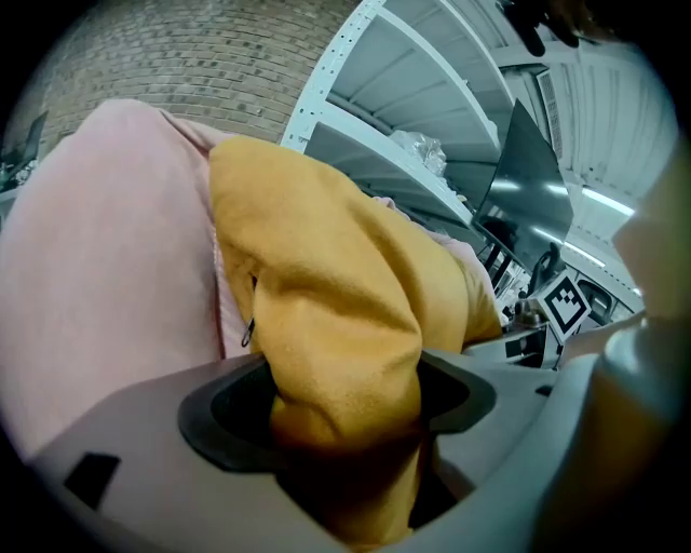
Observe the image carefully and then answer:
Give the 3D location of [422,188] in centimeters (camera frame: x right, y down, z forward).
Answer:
(25.2, -27.6, 46.4)

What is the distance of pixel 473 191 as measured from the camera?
1.169 meters

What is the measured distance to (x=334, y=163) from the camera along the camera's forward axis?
70.3 centimetres

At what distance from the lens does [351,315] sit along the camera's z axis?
0.246 feet

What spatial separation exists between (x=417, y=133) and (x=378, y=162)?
7.51 inches

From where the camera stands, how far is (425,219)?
1284 mm

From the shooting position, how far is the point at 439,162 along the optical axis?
0.438m

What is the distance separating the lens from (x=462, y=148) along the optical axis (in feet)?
2.229

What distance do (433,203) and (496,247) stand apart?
1.949ft

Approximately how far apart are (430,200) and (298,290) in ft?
2.359

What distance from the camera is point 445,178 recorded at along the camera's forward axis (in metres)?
1.172

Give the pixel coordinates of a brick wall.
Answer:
[183,55]

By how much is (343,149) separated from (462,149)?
82.8cm

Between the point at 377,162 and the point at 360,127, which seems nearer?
the point at 360,127

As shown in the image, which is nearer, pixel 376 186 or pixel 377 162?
pixel 377 162

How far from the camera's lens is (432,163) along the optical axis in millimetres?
432

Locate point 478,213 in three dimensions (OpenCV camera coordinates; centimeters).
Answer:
(57.6, -26.0, 56.1)
